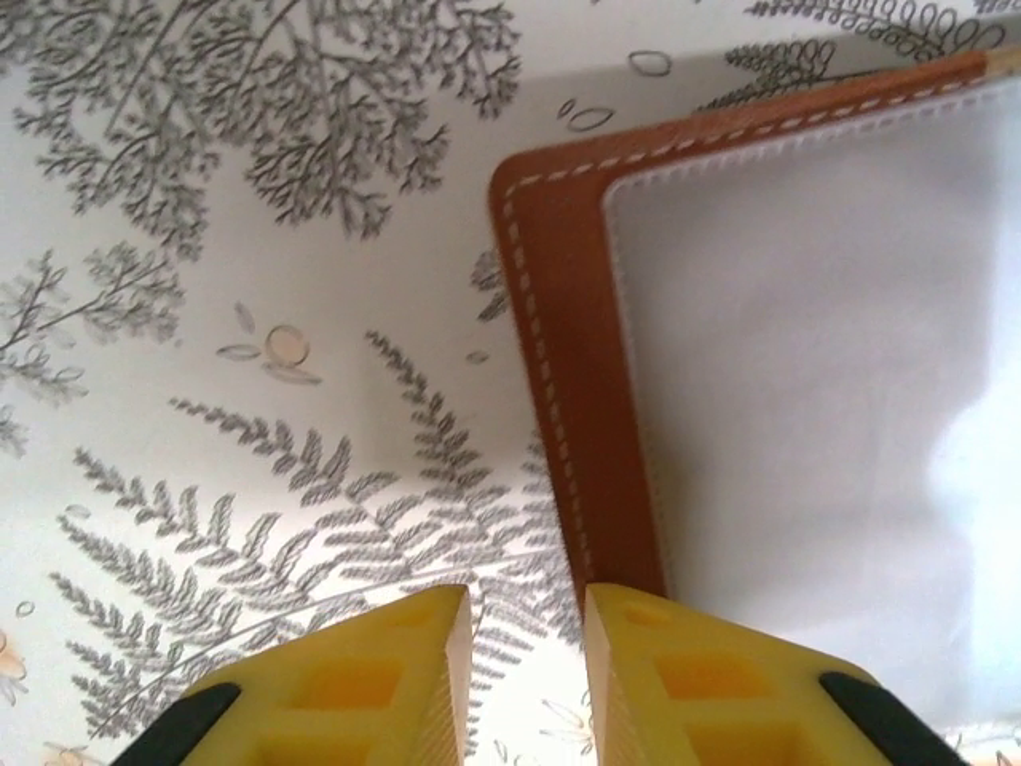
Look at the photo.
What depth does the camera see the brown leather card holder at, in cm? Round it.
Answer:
8 cm
